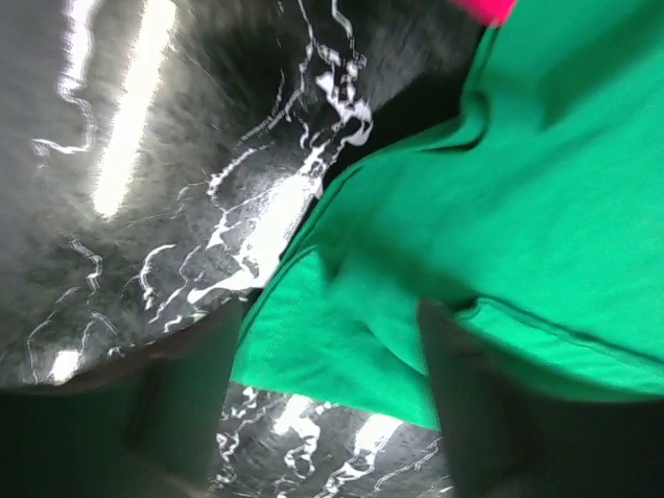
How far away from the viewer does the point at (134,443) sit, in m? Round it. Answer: 0.06 metres
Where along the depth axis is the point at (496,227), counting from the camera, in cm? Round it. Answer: 20 centimetres
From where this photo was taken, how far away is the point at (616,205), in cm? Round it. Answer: 20 centimetres
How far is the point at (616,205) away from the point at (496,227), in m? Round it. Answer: 0.06 metres
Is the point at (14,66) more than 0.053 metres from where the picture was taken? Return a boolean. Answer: true
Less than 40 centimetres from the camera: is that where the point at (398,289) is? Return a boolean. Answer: true
